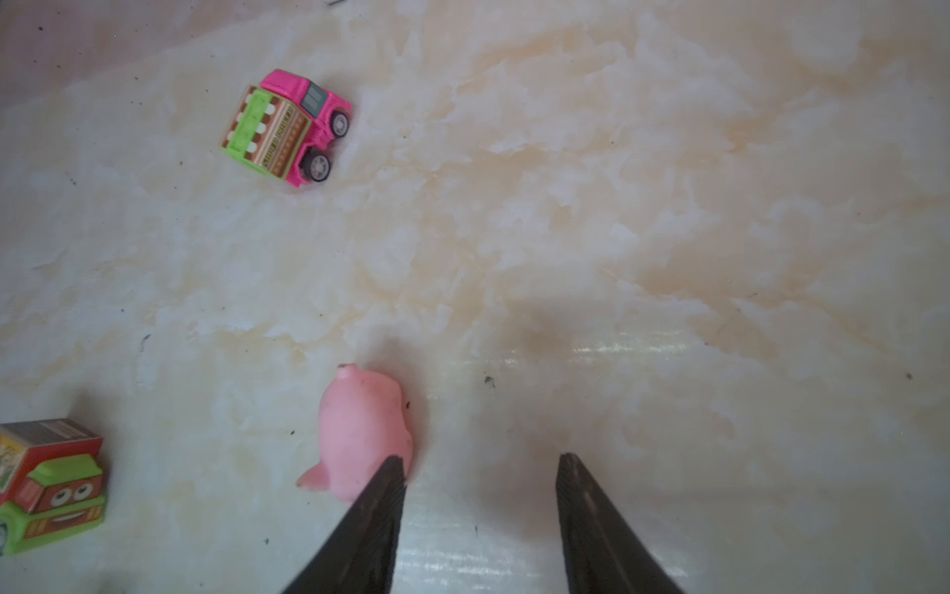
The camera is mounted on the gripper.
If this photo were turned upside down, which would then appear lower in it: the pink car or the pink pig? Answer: the pink car
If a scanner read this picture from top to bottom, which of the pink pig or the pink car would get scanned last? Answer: the pink pig
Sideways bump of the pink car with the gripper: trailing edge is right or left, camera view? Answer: right
